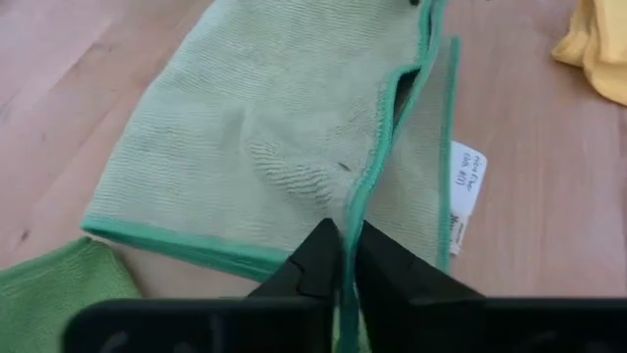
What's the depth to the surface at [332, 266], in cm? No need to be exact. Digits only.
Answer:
7
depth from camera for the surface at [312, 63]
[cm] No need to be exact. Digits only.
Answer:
22
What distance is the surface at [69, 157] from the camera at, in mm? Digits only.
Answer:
195
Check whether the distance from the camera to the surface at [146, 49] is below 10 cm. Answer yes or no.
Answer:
no
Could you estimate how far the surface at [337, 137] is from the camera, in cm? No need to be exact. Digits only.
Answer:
18
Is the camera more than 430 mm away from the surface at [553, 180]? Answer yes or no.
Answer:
no
